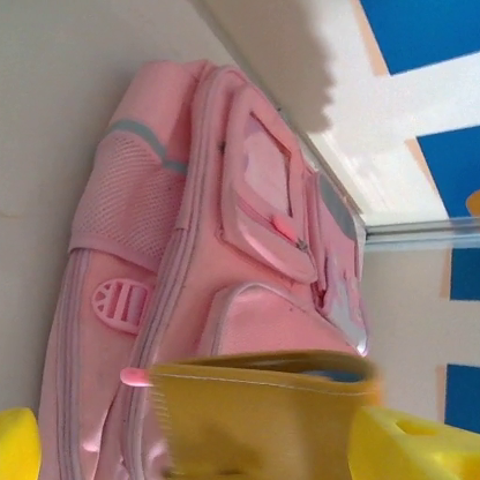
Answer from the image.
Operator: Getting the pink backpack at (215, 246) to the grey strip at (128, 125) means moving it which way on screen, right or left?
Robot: left
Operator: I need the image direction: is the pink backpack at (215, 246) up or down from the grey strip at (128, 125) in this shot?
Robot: down
